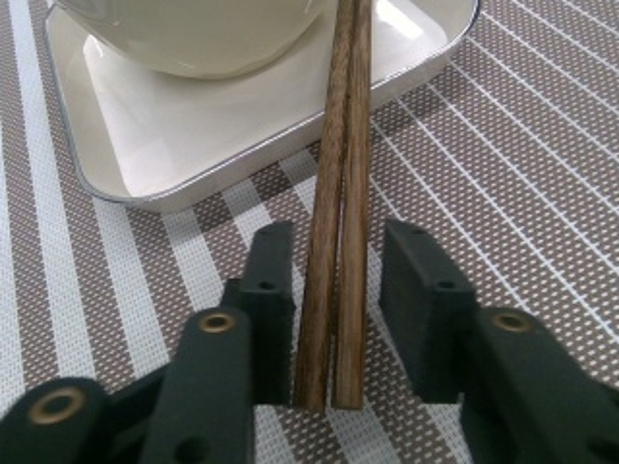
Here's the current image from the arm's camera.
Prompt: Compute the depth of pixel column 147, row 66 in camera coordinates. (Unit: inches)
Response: approximately 5.9 inches

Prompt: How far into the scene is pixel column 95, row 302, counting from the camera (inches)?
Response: approximately 5.2 inches

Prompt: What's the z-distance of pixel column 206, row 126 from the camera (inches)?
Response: approximately 6.2 inches

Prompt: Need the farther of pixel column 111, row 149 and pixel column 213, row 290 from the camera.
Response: pixel column 111, row 149

